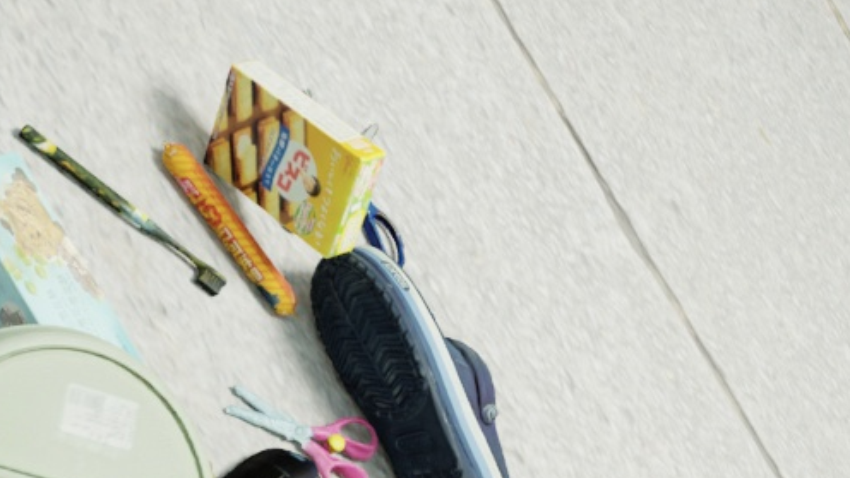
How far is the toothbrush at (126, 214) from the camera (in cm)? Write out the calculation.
Edge pixels: (21, 127), (221, 291)
Physical span across the line of sight: about 18.6 cm
Span in pixels = sqrt((221 - 21)^2 + (291 - 127)^2) = 259 px
Focal length: about 1570 px
Distance from the camera = focal length * physical span / span in pixels = 1570 * 18.6 / 259 = 112.7 cm
